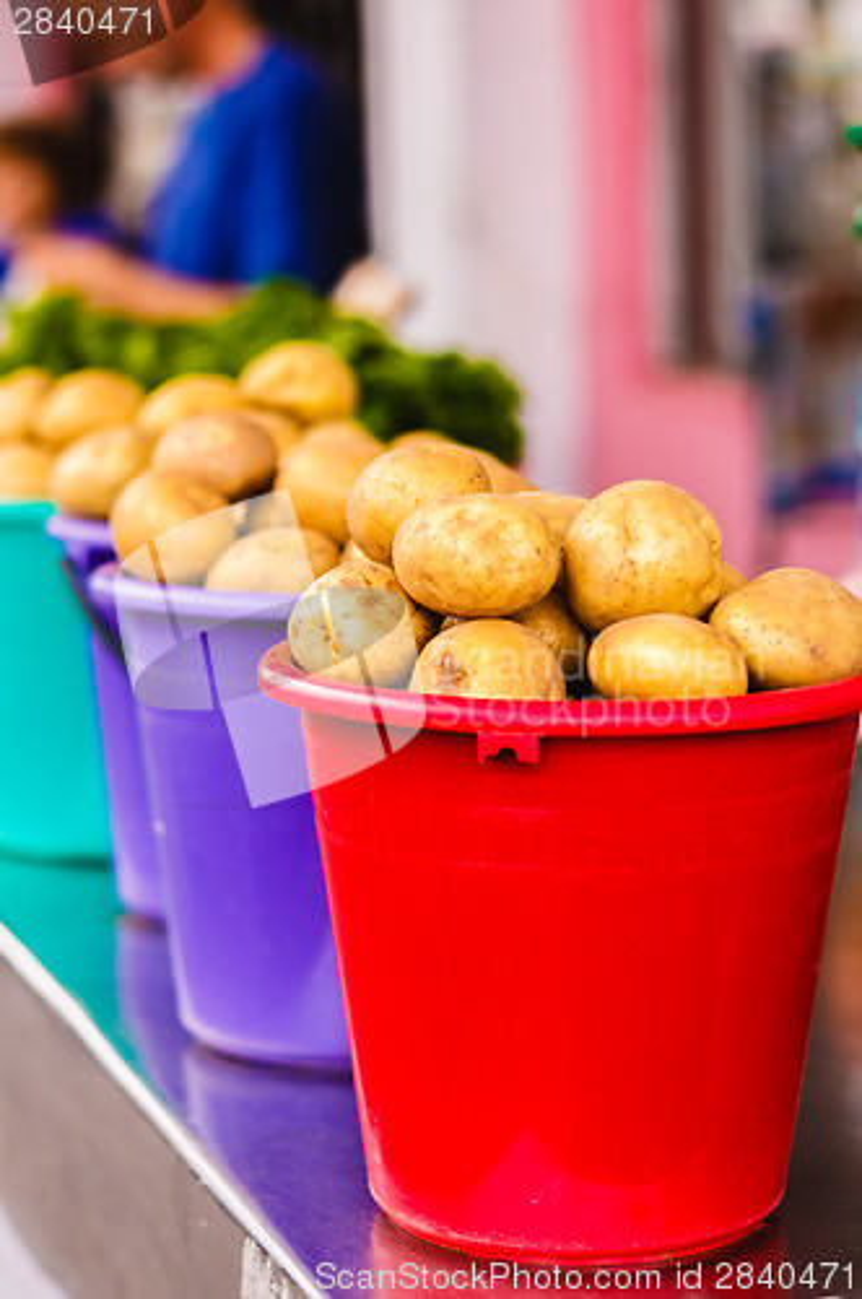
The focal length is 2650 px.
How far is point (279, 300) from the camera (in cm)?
201.0
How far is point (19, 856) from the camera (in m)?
1.717
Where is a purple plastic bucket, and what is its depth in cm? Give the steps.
Location: (234, 827)
Edge pixels: (183, 588), (281, 1061)
Apparent size = sqrt((281 - 183)**2 + (1061 - 588)**2) = 483 px
Actual size ~ 24.9 cm
Distance from the camera = focal length * actual size / apparent size = 2650 * 24.9 / 483 = 136.6 cm
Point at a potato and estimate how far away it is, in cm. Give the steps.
Location: (476, 557)
Edge pixels: (393, 552), (559, 559)
Apparent size = sqrt((559 - 393)**2 + (559 - 552)**2) = 166 px
Actual size ~ 7.3 cm
Distance from the camera = focal length * actual size / apparent size = 2650 * 7.3 / 166 = 116.5 cm
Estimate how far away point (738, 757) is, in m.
1.117
